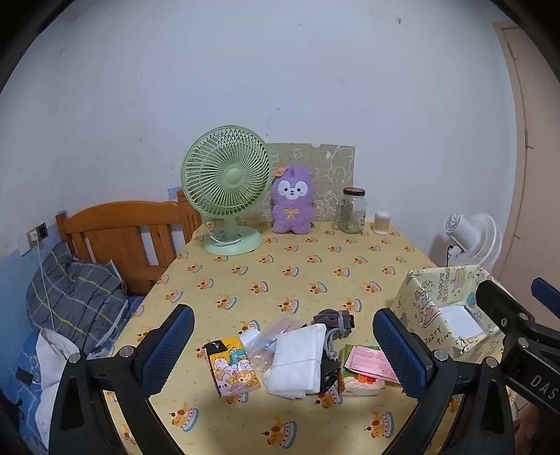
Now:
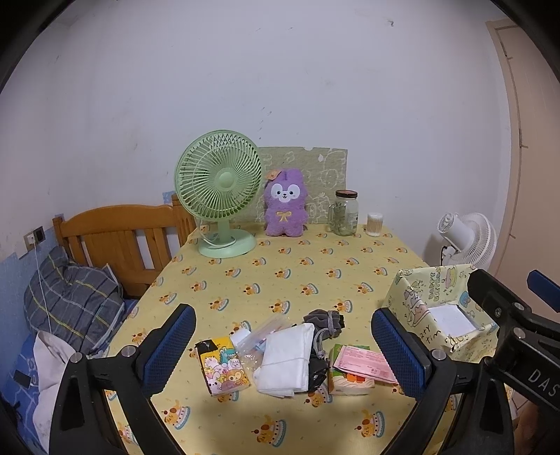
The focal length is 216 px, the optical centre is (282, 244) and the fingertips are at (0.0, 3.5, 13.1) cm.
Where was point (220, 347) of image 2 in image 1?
[230, 348]
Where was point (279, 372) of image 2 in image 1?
[289, 373]
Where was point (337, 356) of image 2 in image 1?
[348, 356]
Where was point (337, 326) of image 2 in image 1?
[348, 326]
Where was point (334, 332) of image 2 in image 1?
[344, 332]
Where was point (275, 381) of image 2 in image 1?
[286, 382]
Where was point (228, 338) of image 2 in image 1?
[237, 338]
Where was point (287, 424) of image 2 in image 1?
[297, 425]
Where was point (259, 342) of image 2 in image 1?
[268, 342]
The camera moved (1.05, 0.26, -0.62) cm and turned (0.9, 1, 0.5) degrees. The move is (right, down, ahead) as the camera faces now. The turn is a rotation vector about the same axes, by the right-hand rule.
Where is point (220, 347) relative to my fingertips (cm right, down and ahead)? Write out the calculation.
Same point in image 1: (230, 348)
Lens distortion: too large to triangulate
Estimated depth: about 24.4 cm
Right of the camera: about -7.8 cm
Down from the camera: about 13.0 cm
From the fingertips = (right, down, depth) - fingertips = (-7.8, 13.0, 24.4) - (0.0, 3.5, 13.1) = (-7.8, 9.5, 11.3) cm
Would the fingertips close on that exact spot? no
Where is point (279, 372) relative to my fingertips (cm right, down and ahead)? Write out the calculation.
Same point in image 1: (289, 373)
Lens distortion: too large to triangulate
Estimated depth: about 21.7 cm
Right of the camera: about -0.4 cm
Down from the camera: about 14.7 cm
From the fingertips = (right, down, depth) - fingertips = (-0.4, 14.7, 21.7) - (0.0, 3.5, 13.1) = (-0.4, 11.2, 8.6) cm
Would the fingertips close on that exact spot? no
